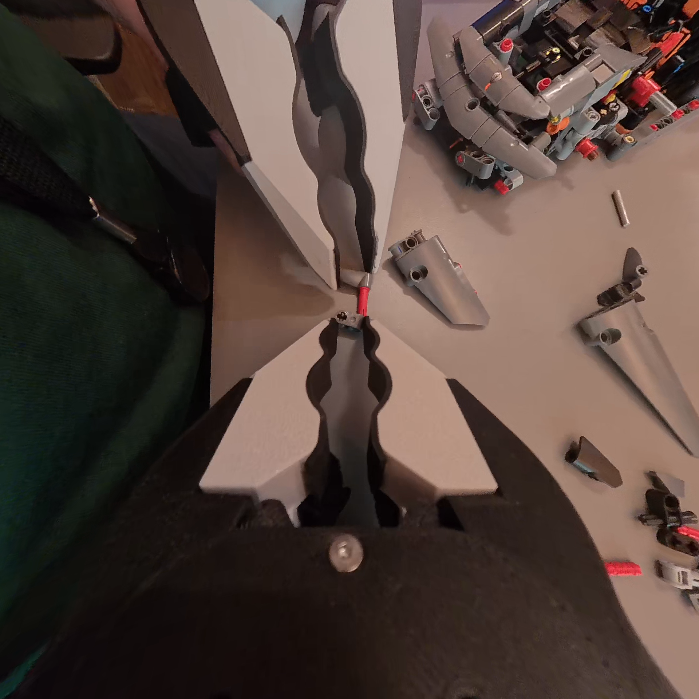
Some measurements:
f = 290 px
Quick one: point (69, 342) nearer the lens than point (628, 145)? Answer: Yes.
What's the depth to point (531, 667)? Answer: About 38 mm.
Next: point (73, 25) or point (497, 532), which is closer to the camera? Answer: Point (497, 532), I think.
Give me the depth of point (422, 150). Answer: That's 186 mm.
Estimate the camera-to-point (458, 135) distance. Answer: Close to 182 mm.
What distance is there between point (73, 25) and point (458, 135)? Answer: Somewhere around 385 mm.
